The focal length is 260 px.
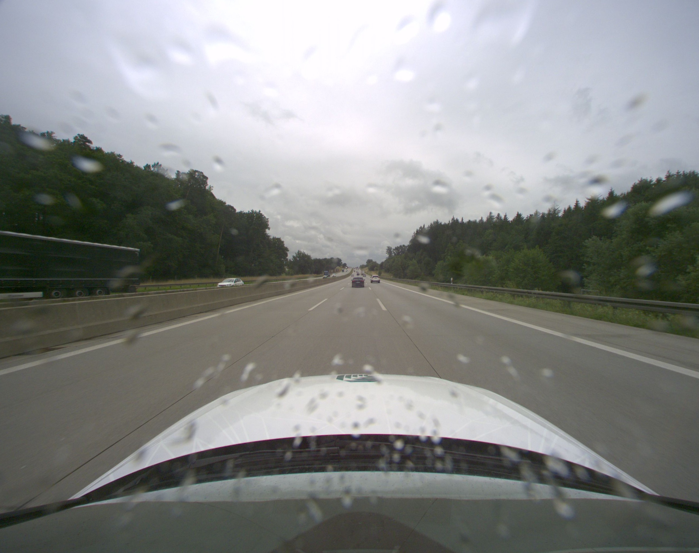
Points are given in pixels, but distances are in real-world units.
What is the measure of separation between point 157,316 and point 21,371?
17.4ft

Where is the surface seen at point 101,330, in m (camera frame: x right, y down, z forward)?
(-7.16, 1.55, 7.40)

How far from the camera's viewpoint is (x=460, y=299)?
16352 mm

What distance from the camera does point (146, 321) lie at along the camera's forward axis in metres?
8.95

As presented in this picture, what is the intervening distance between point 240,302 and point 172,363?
11748 mm

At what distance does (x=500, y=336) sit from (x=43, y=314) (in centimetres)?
1098

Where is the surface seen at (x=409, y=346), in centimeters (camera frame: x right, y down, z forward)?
(122, 155, 578)

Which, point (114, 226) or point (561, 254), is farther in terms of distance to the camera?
point (561, 254)

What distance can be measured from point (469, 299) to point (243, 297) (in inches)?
553

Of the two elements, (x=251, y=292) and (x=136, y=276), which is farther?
(x=136, y=276)

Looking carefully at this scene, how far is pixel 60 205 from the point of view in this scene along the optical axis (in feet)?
142

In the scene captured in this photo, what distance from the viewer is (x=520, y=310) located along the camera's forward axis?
442 inches

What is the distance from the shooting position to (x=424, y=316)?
976 centimetres

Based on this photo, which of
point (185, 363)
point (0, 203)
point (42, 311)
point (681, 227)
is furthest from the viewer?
point (0, 203)

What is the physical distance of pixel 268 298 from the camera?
19356 millimetres

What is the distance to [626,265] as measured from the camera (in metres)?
28.7

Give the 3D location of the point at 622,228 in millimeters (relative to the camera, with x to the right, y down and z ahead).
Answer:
(30121, -5144, 29445)

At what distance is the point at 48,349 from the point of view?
603 centimetres

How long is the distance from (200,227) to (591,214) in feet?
320

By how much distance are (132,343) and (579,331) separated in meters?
11.3

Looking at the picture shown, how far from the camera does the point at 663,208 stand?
2503 cm

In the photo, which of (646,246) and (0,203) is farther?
(0,203)

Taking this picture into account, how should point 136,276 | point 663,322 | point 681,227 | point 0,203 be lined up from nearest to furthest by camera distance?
1. point 663,322
2. point 136,276
3. point 681,227
4. point 0,203
